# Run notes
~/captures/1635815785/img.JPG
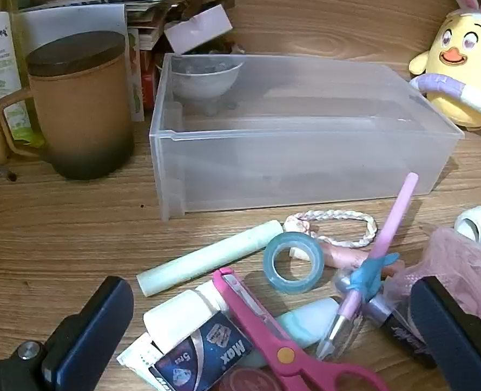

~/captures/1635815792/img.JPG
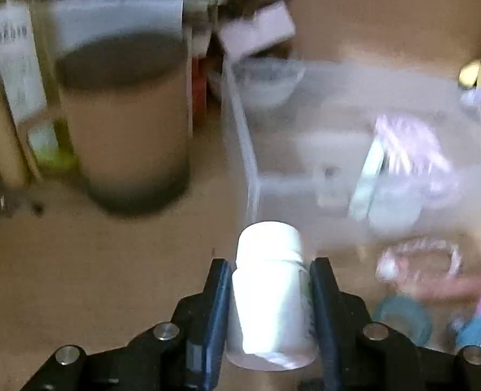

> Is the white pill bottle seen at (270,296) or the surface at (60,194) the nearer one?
The white pill bottle seen at (270,296)
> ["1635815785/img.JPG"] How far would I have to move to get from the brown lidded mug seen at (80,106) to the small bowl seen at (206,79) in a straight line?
Roughly 0.153 metres
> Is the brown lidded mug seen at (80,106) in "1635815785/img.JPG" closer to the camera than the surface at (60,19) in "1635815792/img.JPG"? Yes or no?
No
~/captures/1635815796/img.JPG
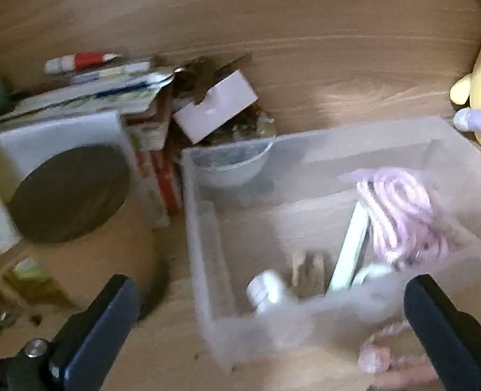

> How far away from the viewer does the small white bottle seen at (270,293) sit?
Roughly 0.217 metres
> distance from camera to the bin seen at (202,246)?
Roughly 0.204 metres
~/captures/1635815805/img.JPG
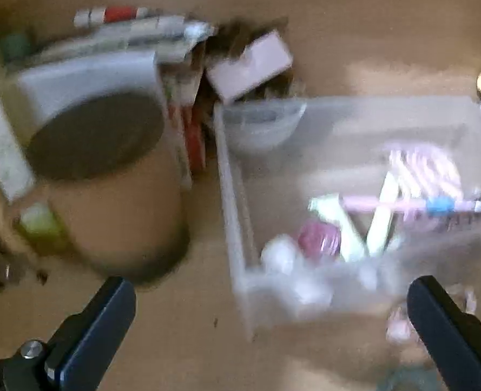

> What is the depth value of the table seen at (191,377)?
Roughly 0.184 metres
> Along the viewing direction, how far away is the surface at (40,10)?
Roughly 0.270 metres
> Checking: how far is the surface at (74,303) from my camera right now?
Roughly 0.223 metres
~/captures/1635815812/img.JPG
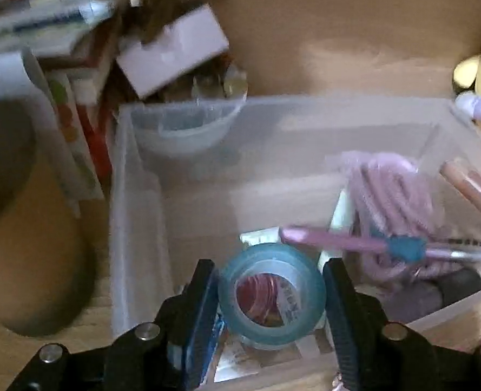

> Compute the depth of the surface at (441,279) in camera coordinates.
Roughly 0.164 metres
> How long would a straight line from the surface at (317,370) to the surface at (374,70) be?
Roughly 0.325 metres
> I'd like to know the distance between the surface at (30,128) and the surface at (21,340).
Roughly 0.139 metres
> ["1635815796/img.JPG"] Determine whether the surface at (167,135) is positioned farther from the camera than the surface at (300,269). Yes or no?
Yes
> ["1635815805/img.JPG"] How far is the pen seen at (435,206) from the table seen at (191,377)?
Roughly 0.205 metres
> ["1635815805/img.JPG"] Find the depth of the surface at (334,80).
Roughly 0.369 metres
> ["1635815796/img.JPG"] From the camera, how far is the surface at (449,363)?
Roughly 0.069 metres
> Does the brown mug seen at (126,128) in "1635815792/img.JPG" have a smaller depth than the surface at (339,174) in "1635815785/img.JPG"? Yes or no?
Yes
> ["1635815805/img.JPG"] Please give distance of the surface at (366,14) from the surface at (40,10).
Roughly 0.362 metres
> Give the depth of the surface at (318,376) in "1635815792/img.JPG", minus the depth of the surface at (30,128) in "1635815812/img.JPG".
0.043 metres
